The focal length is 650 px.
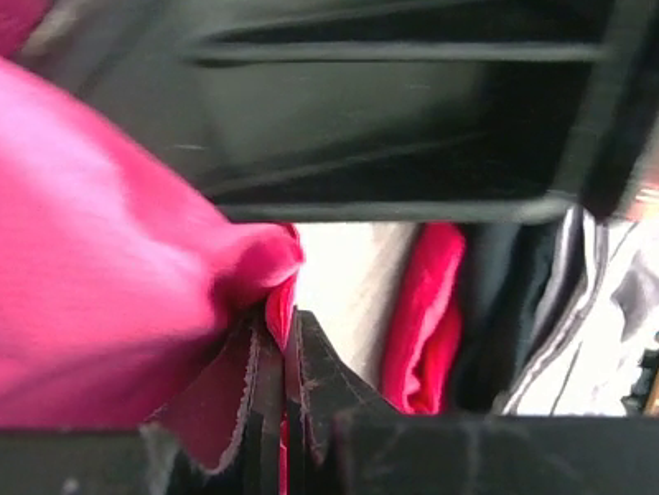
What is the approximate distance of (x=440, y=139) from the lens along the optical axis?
9.3 cm

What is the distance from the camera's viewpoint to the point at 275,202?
0.086m

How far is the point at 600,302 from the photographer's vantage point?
0.850 feet

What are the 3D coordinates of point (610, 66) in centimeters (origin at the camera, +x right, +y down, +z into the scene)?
(3.3, -2.1, 7.7)

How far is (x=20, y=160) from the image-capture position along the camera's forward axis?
7.7 cm

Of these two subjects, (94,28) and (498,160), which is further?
(498,160)

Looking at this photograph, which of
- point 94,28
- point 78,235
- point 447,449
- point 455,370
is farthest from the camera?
point 455,370

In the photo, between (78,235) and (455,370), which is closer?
(78,235)

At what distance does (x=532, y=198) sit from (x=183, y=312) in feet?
0.181

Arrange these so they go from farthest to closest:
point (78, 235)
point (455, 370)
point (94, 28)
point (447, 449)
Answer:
point (455, 370) > point (78, 235) > point (94, 28) > point (447, 449)

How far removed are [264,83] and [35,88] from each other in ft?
0.088

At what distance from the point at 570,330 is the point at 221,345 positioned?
0.570 ft

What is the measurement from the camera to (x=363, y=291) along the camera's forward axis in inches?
8.19

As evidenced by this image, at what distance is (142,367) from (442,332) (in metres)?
0.152

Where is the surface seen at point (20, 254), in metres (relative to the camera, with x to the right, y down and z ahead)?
(-0.042, 0.001, 0.085)

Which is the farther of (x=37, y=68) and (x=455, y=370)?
(x=455, y=370)

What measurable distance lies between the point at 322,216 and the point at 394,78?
2.0 centimetres

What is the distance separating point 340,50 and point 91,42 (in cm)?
2.7

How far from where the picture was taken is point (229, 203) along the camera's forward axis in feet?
0.278

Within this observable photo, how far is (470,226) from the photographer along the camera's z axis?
0.222m

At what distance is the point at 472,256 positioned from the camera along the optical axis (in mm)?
227

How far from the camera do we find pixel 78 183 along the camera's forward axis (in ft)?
0.264

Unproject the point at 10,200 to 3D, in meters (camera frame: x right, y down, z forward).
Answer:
(-0.041, -0.006, 0.080)
